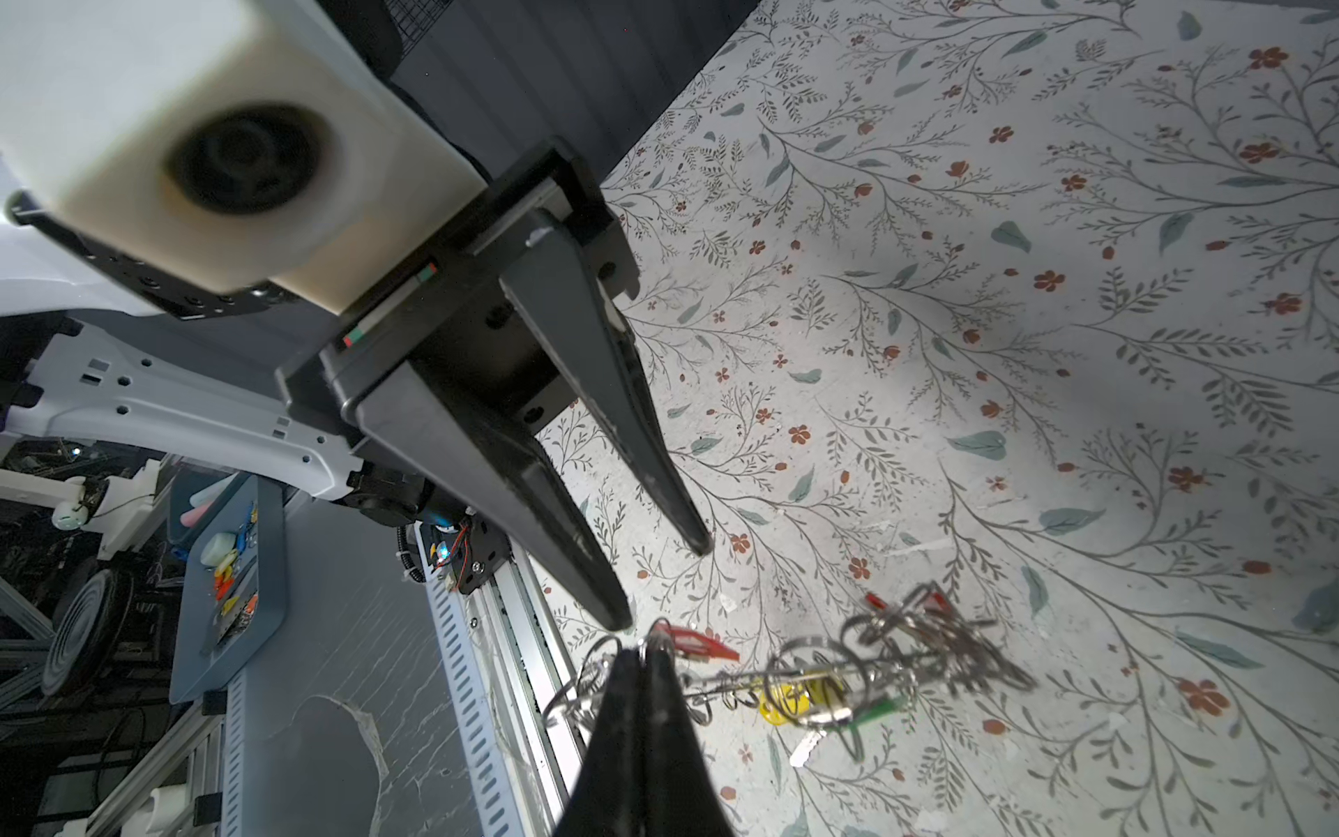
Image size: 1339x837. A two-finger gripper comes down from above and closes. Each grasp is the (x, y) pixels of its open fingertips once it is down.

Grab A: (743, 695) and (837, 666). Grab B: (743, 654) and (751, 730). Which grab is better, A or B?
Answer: B

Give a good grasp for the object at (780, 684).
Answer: [[767, 734], [808, 631]]

